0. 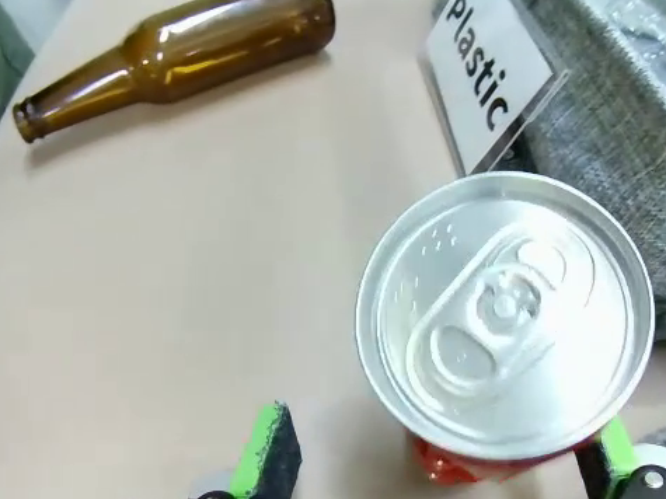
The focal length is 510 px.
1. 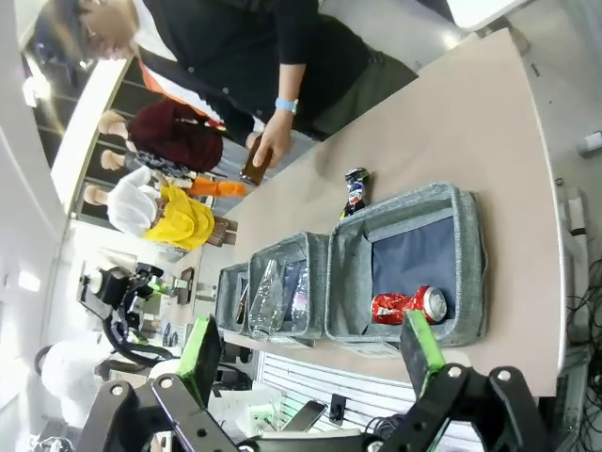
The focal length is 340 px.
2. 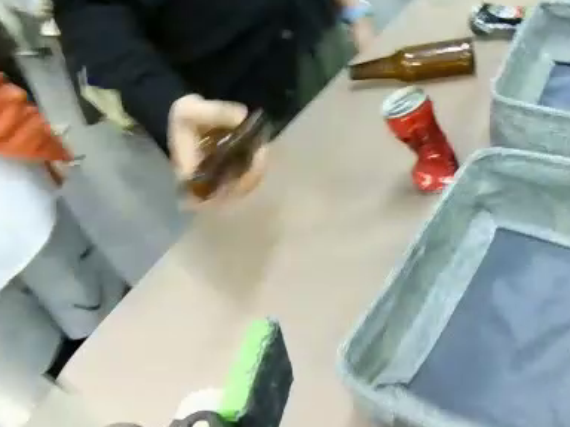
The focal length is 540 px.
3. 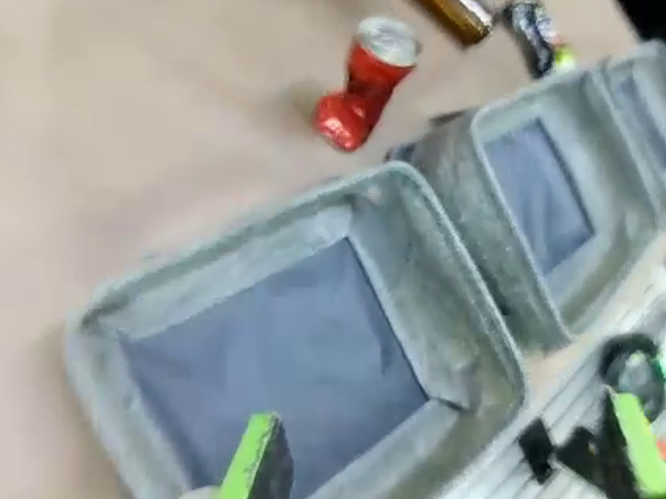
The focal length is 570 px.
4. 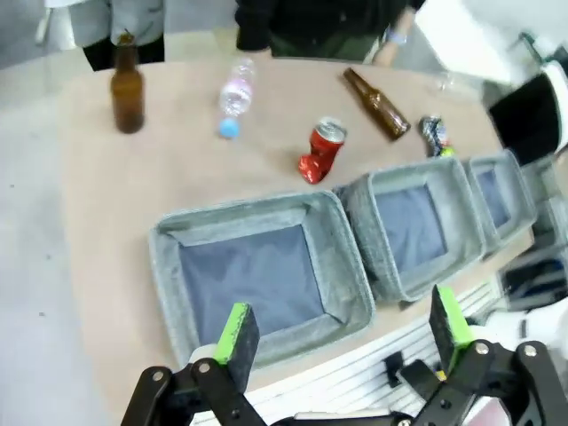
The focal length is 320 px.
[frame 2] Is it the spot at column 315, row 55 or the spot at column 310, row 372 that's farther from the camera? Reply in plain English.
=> That would be the spot at column 315, row 55.
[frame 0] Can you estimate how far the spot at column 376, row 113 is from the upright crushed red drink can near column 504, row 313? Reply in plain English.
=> About 20.7 cm apart.
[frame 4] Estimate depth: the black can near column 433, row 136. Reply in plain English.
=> Looks like 70.3 cm.
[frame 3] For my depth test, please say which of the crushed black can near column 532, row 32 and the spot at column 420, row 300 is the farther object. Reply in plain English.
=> The more distant is the crushed black can near column 532, row 32.
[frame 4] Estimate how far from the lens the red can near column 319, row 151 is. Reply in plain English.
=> Approximately 49.2 cm.
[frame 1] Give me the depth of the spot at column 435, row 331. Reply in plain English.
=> Looks like 46.9 cm.
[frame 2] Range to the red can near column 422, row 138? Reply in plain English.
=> I'd estimate 53.9 cm.
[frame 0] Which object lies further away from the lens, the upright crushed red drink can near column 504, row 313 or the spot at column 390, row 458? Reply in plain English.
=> Looks like the spot at column 390, row 458.
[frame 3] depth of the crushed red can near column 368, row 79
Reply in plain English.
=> It's about 41.6 cm away.
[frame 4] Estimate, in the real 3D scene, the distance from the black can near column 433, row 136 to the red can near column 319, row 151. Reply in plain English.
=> The distance is about 38.2 cm.
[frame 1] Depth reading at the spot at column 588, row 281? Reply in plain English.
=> I'd estimate 87.1 cm.
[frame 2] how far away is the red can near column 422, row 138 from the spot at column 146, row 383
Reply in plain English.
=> I get 38.3 cm.
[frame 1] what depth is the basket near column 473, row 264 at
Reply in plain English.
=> 41.2 cm or so.
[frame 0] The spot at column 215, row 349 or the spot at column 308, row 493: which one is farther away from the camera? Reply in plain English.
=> Looks like the spot at column 215, row 349.
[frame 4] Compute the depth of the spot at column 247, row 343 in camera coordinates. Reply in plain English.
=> 12.2 cm.
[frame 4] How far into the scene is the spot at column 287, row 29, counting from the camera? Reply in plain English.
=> That's 68.8 cm.
